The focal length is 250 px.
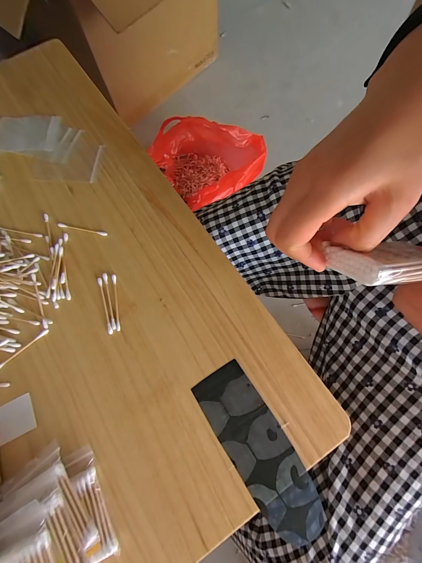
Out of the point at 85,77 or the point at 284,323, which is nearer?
the point at 85,77

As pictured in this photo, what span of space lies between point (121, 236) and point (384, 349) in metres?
0.354

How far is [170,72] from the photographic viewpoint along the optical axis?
125.7cm

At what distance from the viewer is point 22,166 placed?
38.3 cm

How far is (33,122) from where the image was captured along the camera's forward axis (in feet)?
1.332

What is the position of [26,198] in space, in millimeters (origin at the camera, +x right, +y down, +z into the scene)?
(-268, -121, 363)

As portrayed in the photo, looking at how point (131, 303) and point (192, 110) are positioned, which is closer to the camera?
point (131, 303)

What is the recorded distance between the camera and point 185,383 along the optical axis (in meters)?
0.278

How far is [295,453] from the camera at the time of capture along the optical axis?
0.839 feet

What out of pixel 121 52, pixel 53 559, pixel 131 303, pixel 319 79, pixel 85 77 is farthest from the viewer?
pixel 319 79

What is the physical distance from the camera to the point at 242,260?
374 millimetres

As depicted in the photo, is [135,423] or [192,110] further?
[192,110]

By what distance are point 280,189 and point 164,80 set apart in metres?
1.362

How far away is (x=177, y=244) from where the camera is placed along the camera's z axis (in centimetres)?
33.2

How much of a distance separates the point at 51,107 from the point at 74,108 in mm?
39

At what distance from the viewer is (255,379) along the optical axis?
27.6 cm

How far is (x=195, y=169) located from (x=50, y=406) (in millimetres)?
957

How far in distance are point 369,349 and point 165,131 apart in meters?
0.829

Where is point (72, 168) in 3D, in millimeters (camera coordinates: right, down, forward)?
(-209, -170, 376)

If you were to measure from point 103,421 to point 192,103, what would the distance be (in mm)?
1804

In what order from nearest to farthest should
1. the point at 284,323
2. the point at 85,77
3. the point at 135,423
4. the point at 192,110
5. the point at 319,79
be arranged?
the point at 135,423 < the point at 85,77 < the point at 284,323 < the point at 319,79 < the point at 192,110

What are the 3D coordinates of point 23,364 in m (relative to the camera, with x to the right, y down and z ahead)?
(-0.218, 0.097, 0.289)

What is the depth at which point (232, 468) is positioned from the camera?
25.4 cm
